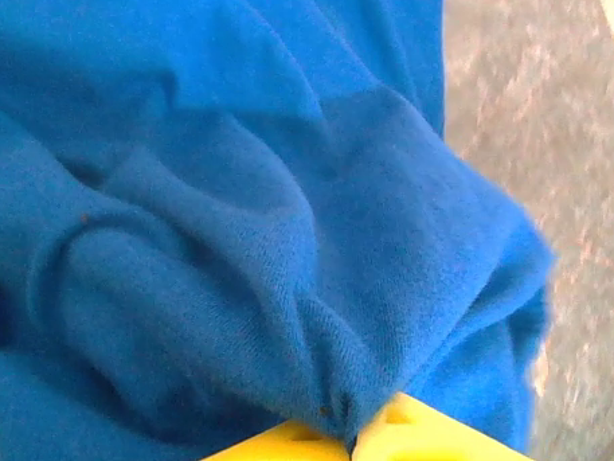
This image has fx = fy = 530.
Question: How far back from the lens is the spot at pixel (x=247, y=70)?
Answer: 20.0 centimetres

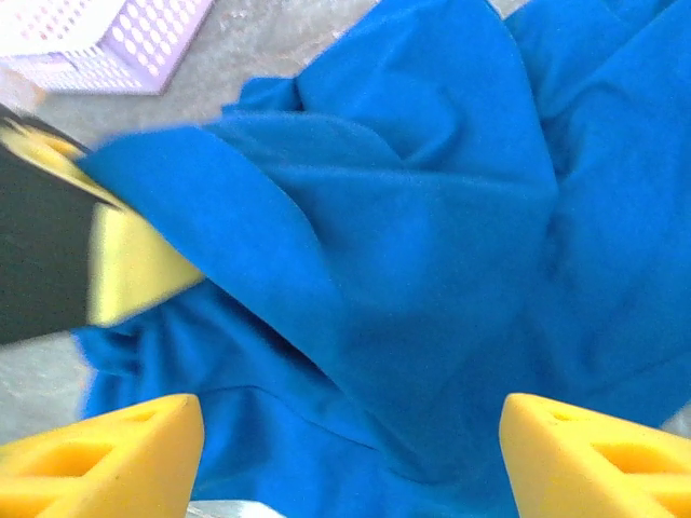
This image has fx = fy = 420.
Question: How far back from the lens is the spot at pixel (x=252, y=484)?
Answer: 21.3 centimetres

